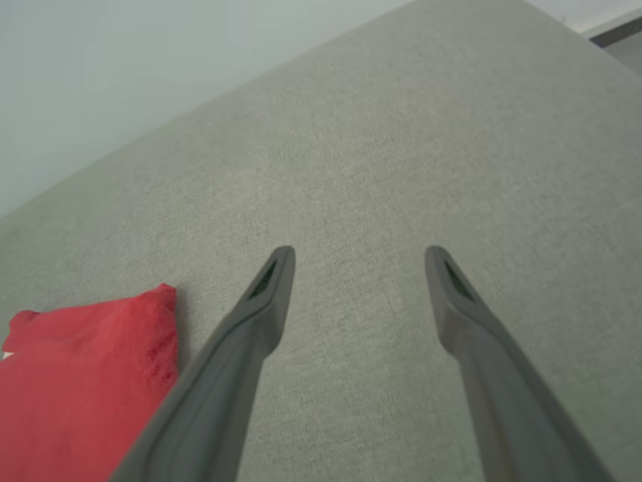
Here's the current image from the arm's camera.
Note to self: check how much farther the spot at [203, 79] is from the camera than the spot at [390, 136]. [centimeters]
32.0

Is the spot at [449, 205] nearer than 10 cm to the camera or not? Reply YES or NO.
NO

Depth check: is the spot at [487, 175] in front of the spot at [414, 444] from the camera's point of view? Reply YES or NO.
NO

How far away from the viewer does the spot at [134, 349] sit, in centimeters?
23.4

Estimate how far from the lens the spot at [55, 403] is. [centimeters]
24.2

